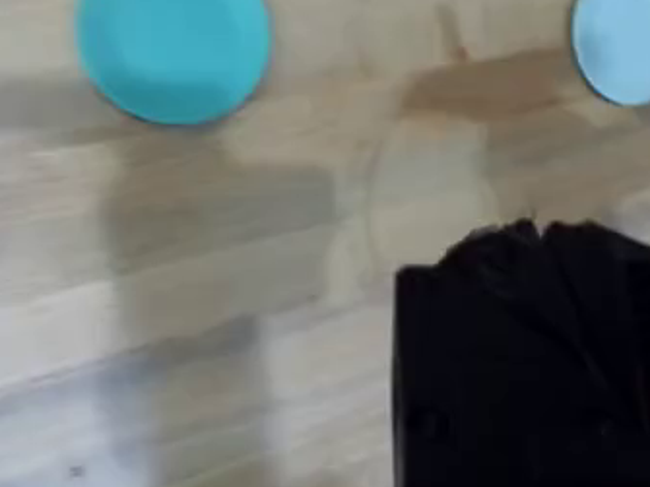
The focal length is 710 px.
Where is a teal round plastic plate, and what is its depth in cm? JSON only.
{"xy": [175, 24], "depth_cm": 43.3}
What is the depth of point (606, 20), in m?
0.561
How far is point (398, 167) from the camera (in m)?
0.500
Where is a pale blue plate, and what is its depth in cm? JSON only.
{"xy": [627, 26], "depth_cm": 56.9}
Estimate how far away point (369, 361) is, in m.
0.496
